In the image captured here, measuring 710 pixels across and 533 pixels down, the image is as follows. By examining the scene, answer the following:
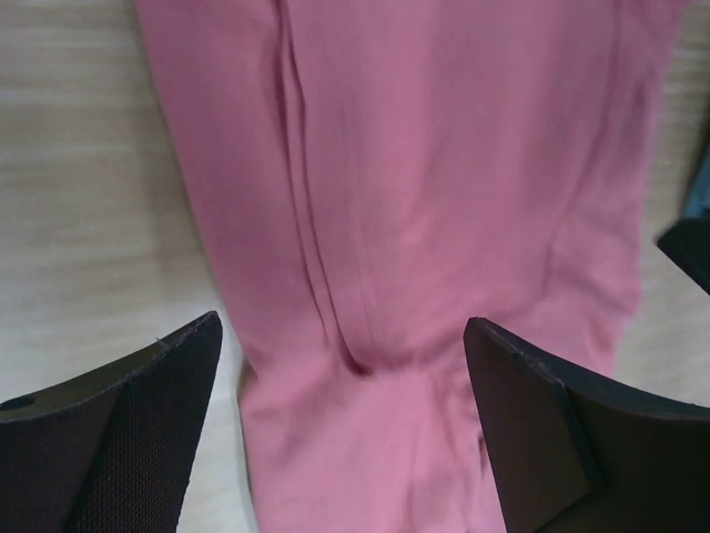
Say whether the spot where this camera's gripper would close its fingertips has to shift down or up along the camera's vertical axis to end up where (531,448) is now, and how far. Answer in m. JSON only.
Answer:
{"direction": "down", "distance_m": 0.022}

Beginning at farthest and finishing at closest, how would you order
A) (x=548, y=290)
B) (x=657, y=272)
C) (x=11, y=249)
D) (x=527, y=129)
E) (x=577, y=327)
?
(x=657, y=272) → (x=577, y=327) → (x=548, y=290) → (x=527, y=129) → (x=11, y=249)

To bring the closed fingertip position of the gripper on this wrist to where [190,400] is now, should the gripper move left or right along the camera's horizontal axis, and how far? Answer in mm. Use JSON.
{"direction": "left", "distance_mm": 42}

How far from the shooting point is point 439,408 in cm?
24.6

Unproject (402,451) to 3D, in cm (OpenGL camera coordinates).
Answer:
(2.6, -10.2, -24.2)

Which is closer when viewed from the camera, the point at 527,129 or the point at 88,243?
the point at 88,243

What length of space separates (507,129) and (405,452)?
18.0 centimetres

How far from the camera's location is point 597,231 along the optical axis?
269 millimetres

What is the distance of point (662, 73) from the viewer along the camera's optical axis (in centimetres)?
25.5

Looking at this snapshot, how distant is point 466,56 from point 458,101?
0.065 ft

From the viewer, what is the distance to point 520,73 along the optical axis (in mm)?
209

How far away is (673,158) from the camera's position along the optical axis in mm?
281

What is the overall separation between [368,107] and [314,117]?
2.4cm

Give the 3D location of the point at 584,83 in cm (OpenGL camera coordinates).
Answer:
(12.2, 9.9, -23.0)

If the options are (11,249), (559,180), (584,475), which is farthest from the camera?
(559,180)

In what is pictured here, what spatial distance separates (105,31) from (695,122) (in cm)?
33.1

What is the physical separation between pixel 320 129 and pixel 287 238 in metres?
0.046

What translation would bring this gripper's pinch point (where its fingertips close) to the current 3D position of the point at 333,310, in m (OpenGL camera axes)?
(-0.007, -0.001, -0.050)

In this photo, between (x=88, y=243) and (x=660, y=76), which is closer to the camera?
(x=88, y=243)

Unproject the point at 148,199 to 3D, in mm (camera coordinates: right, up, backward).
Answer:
(-77, 26, -160)

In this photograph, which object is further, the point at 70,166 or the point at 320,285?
the point at 320,285

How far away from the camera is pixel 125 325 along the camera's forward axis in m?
0.170

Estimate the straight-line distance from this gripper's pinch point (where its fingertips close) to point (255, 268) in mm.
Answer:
52

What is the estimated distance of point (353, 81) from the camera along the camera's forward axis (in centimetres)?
17.4

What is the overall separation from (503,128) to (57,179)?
188 mm

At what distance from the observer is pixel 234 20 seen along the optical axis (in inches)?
5.92

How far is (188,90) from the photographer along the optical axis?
15.1cm
